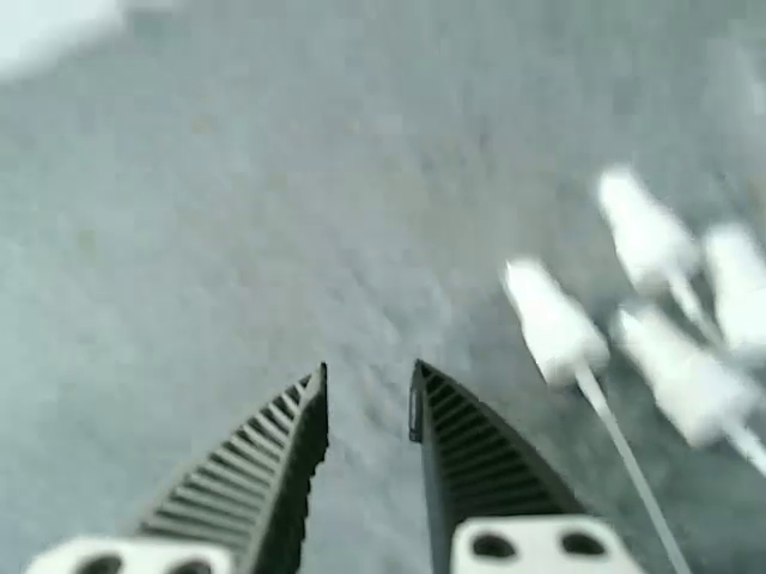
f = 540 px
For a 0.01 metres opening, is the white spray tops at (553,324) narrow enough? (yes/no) no
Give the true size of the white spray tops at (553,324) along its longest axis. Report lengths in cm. 4.2 centimetres
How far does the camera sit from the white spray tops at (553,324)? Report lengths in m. 0.178 metres
